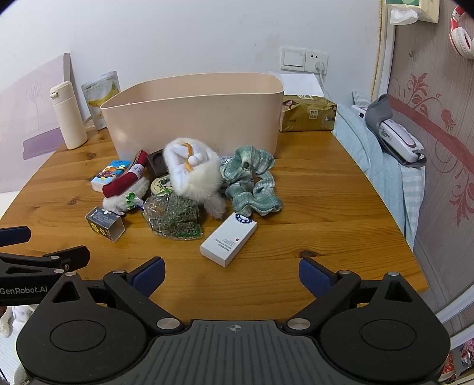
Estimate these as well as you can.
If the image is given a quarter turn clockwise, would the gold packet at (308,114) end up below or above the white fluffy toy?
=> below
If the box drawn around the white fluffy toy is expanded until it covers the gold packet at (308,114) too, which vertical edge of the box stays where it was, the left or right one?
=> left
Someone mistakenly called the smaller of these two the bigger one. Which did they call bigger, the white fluffy toy or the black carton at (105,224)?
=> the black carton
